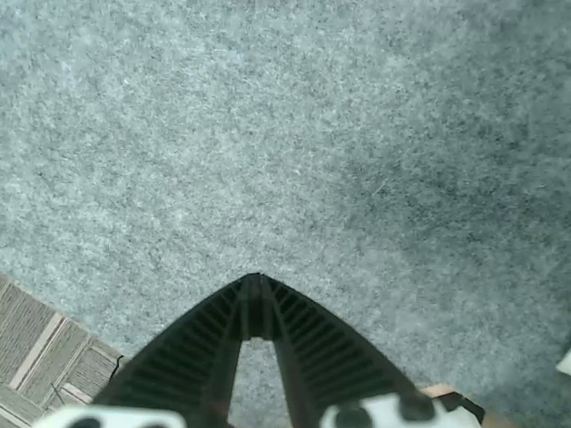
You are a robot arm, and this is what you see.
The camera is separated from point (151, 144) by 183 mm.
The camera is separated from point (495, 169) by 174 mm.
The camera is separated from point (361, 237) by 187 mm.
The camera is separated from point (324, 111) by 173 mm.
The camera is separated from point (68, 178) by 191 mm.
